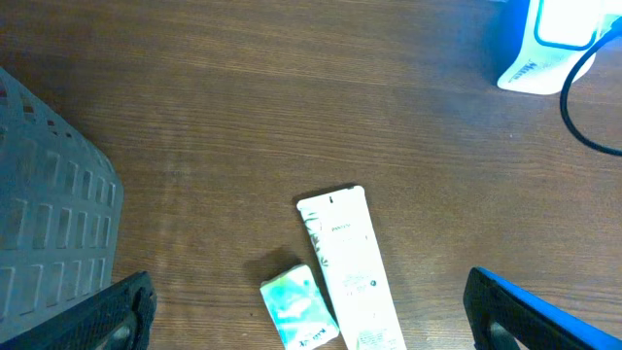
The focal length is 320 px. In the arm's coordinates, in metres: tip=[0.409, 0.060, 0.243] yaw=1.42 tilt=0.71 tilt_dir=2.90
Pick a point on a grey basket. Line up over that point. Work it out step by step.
Grey basket: at (61, 189)
Spot straight below the gripper: (293, 265)
Offset right in the image ≈ -0.163 m
Offset up in the image ≈ 0.051 m
Image right, in the arm's axes = (cos(yaw), sin(yaw)) = (cos(1.42), sin(1.42)) = (0.150, 0.989)
Image up, in the arm's axes = (-sin(yaw), cos(yaw)) = (-0.989, 0.150)
Move = offset right × image right + offset up × image up = -0.163 × (0.150, 0.989) + 0.051 × (-0.989, 0.150) = (-0.075, -0.154) m
Goal = tip + move = (0.409, 0.060) + (-0.075, -0.154) = (0.334, -0.094) m
Distance to move = √((-0.075)² + (-0.154)²) = 0.171 m
Lined up before the move (within 0.02 m)? 0.171 ≥ 0.02, so no
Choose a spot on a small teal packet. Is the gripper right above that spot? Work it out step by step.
Small teal packet: at (301, 316)
Spot straight below the gripper: (293, 265)
Offset right in the image ≈ 0.010 m
Offset up in the image ≈ -0.046 m
Image right, in the arm's axes = (cos(yaw), sin(yaw)) = (cos(1.42), sin(1.42)) = (0.150, 0.989)
Image up, in the arm's axes = (-sin(yaw), cos(yaw)) = (-0.989, 0.150)
Move = offset right × image right + offset up × image up = 0.010 × (0.150, 0.989) + (-0.046) × (-0.989, 0.150) = (0.047, 0.003) m
Goal = tip + move = (0.409, 0.060) + (0.047, 0.003) = (0.456, 0.063) m
Distance to move = √(0.047² + 0.003²) = 0.047 m
Lined up (within 0.02 m)? 0.047 ≥ 0.02, so no
